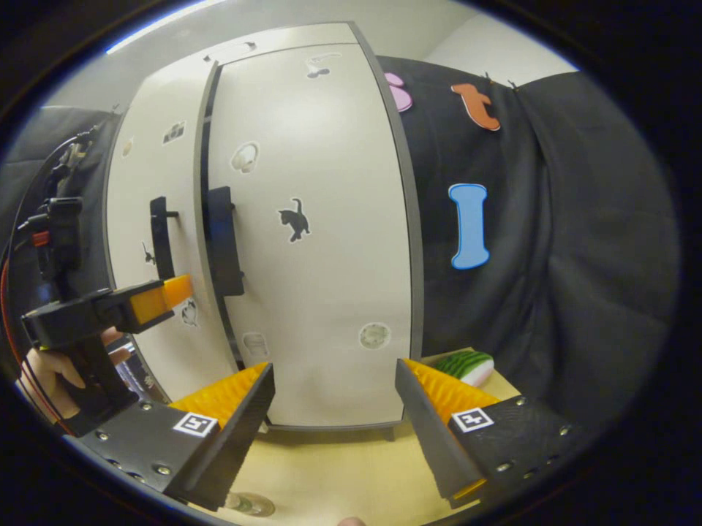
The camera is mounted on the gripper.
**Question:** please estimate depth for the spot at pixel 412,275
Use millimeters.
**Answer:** 285

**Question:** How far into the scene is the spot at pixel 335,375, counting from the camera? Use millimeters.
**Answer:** 307

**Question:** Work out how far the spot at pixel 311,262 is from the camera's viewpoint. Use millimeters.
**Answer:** 279

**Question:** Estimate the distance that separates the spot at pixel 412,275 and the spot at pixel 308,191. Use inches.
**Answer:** 6.7

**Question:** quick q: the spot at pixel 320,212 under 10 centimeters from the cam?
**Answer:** no

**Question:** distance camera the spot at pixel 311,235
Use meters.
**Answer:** 0.274

